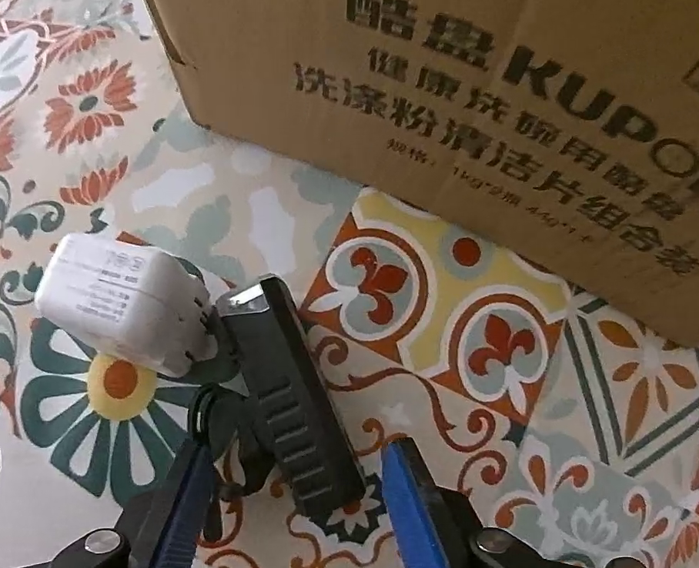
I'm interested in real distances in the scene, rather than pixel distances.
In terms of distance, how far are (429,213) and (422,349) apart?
0.052m

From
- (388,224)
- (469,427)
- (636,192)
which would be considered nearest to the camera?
(636,192)

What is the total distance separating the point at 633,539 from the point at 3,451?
0.253 m

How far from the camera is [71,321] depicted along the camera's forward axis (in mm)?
115

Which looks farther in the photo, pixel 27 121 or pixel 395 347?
pixel 27 121

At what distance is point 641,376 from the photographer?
0.539 feet

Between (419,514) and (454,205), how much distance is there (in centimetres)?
10.8

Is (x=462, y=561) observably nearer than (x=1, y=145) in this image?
Yes

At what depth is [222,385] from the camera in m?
0.152

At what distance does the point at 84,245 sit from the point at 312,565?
0.125 meters

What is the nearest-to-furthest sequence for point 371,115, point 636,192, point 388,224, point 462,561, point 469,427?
point 462,561 → point 636,192 → point 371,115 → point 469,427 → point 388,224

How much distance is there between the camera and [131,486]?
141 mm

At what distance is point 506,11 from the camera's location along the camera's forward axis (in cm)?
8.0

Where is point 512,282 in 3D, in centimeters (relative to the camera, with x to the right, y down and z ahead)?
(6.2, -0.1, 17.2)

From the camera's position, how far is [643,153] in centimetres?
9.5

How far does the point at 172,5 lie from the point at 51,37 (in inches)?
6.49

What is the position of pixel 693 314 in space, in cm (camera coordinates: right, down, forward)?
(12.6, 0.7, 14.0)

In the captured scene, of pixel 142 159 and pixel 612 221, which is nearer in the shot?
pixel 612 221

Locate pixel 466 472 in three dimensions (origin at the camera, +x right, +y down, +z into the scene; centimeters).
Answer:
(4.1, 6.3, 15.0)

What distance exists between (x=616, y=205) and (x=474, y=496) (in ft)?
0.340

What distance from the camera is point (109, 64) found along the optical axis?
0.200 meters

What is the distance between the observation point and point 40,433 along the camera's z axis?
5.67 inches

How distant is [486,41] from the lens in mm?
90
